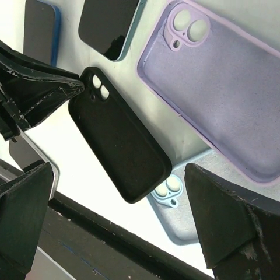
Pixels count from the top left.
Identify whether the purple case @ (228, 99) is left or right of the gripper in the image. right
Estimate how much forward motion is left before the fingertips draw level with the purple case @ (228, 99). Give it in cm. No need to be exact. 5
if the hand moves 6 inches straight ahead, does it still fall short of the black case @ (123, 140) no
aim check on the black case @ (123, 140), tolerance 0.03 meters no
